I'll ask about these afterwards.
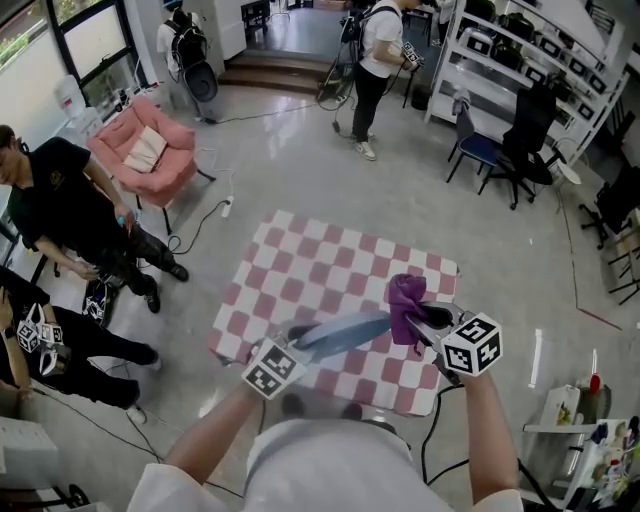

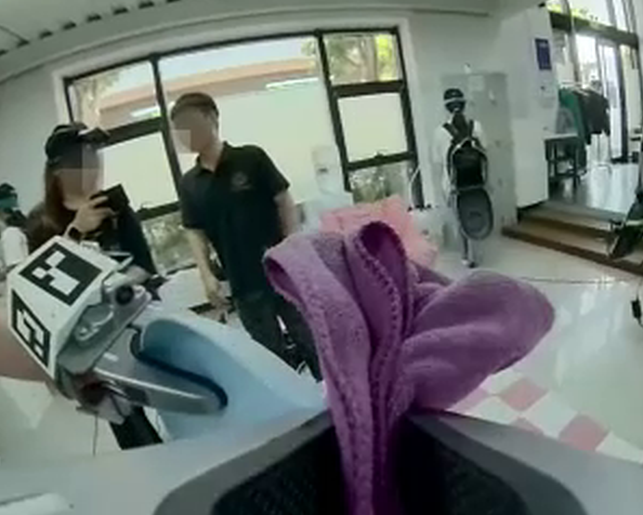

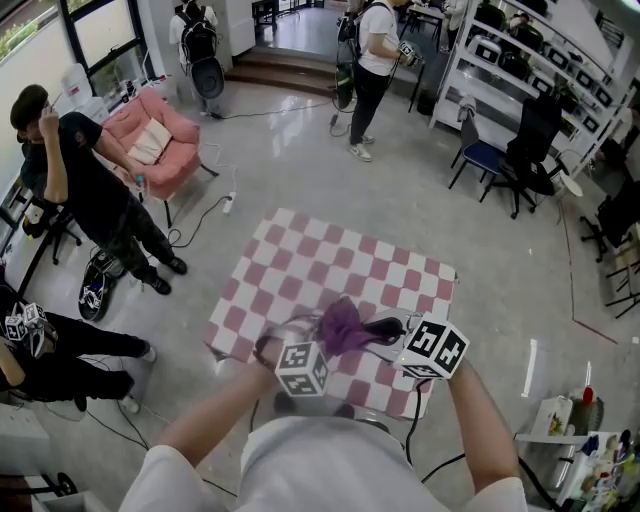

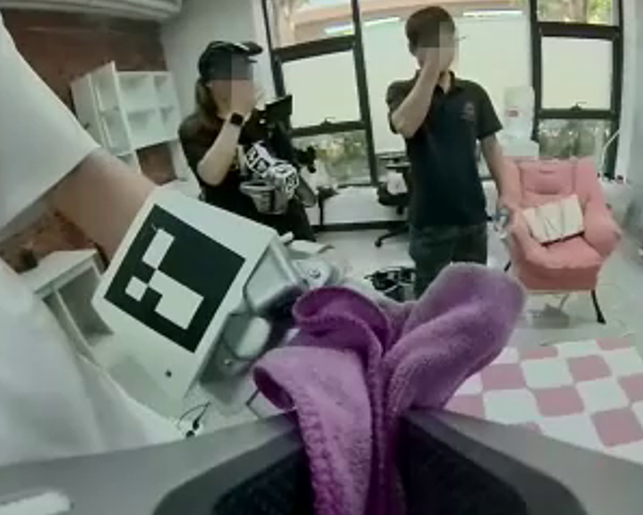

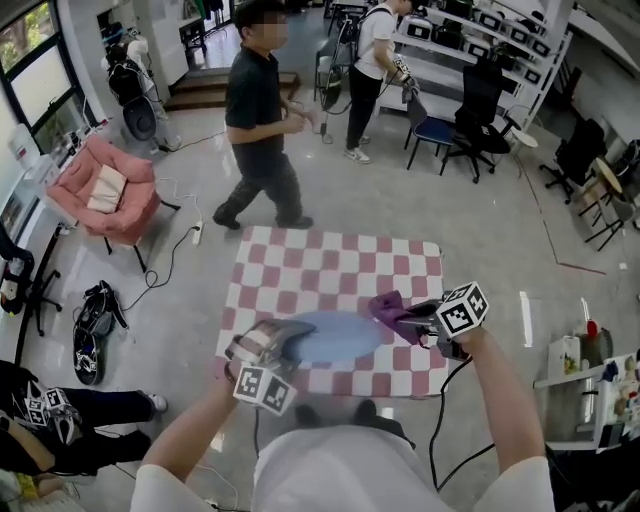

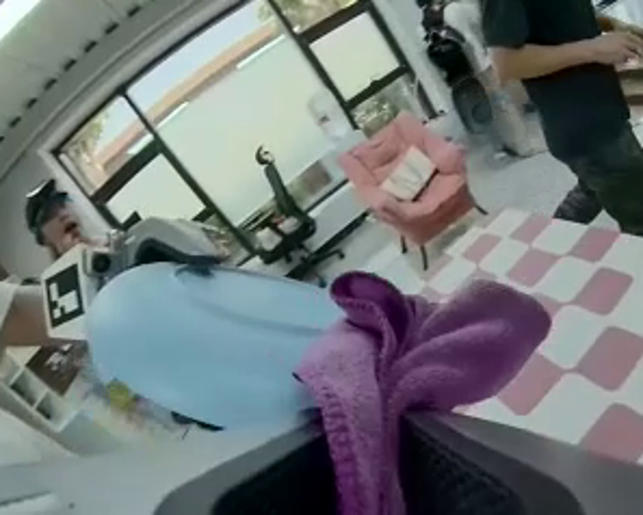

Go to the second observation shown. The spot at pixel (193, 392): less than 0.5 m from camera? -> Yes.
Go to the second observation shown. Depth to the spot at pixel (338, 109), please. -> 3.43 m.
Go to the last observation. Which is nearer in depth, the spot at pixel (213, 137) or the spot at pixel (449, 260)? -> The spot at pixel (449, 260).
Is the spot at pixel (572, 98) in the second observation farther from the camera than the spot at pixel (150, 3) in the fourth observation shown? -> Yes.
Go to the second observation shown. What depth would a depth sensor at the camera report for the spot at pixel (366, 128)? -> 3.56 m.
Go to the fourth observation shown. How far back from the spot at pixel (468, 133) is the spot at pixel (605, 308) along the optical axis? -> 0.43 m.
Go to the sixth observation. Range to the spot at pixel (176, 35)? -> 2.73 m.
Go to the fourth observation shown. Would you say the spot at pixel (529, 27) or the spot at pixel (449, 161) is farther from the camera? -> The spot at pixel (529, 27).
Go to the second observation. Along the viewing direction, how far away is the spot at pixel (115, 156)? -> 3.04 m.
